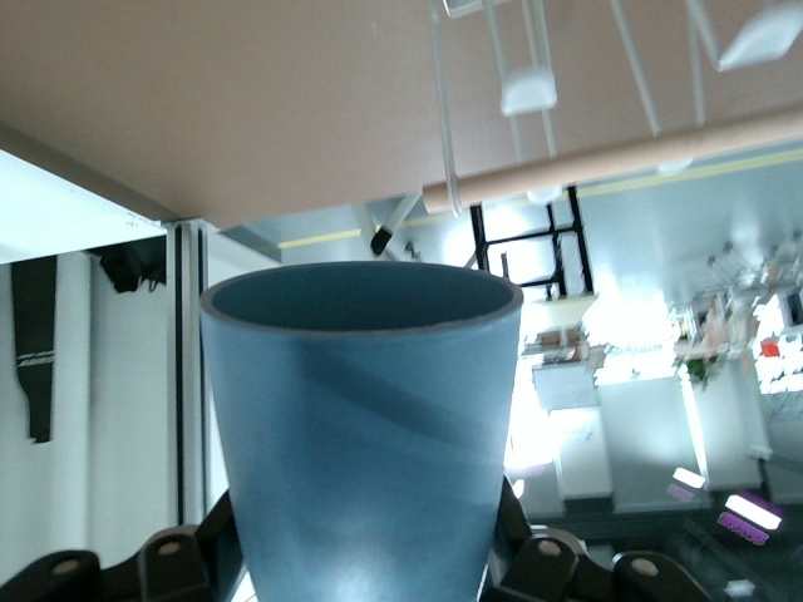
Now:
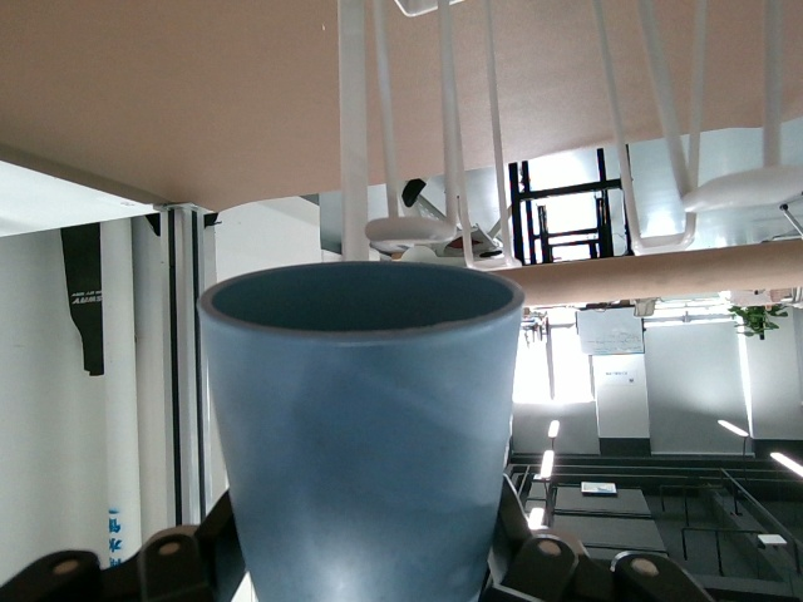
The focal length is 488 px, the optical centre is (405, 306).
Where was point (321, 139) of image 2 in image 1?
[341, 145]
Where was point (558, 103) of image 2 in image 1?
[547, 112]
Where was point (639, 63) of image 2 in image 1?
[614, 74]
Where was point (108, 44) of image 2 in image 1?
[187, 34]
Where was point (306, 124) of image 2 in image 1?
[332, 128]
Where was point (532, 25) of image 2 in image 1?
[537, 33]
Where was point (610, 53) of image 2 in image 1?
[593, 63]
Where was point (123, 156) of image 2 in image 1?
[154, 159]
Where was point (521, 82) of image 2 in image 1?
hidden
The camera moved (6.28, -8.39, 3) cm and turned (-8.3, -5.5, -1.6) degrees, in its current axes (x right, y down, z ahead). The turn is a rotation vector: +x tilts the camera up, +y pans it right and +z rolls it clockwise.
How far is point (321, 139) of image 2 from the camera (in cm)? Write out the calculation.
Same point in image 1: (341, 145)
Lens distortion: small
With the camera's turn undone = (341, 145) rotated by (8.3, 5.5, 1.6) degrees = (392, 62)
Disparity in y = 62 − 139 = -77 px
Pixels from centre = 62 − 306 = -244 px
Depth = (focal length × move down − pixels from centre × move ahead) ÷ disparity = (488 × (-8.39) − (-244) × 3) ÷ (-77) = (-4094.32 − (-732)) ÷ (-77) = -3362.32 ÷ (-77) = 43.7 cm
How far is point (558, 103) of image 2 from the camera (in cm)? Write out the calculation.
Same point in image 1: (547, 112)
Lens distortion: small
With the camera's turn undone = (547, 112) rotated by (8.3, 5.5, 1.6) degrees = (619, 21)
Disparity in y = 21 − 103 = -82 px
Pixels from centre = 21 − 306 = -285 px
Depth = (focal length × move down − pixels from centre × move ahead) ÷ disparity = (488 × (-8.39) − (-285) × 3) ÷ (-82) = (-4094.32 − (-855)) ÷ (-82) = -3239.32 ÷ (-82) = 39.5 cm
